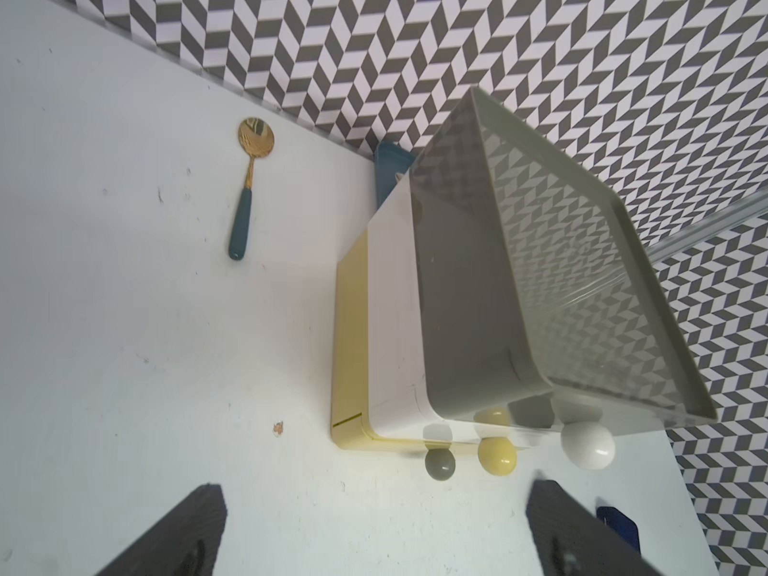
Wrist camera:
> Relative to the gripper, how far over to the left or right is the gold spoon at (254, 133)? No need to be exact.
About 0.13 m to the left.
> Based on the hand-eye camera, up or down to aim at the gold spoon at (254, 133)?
Direction: up.
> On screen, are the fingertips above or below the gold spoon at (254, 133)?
The fingertips appear below the gold spoon at (254, 133) in the picture.
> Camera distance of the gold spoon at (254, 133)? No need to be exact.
0.40 m.
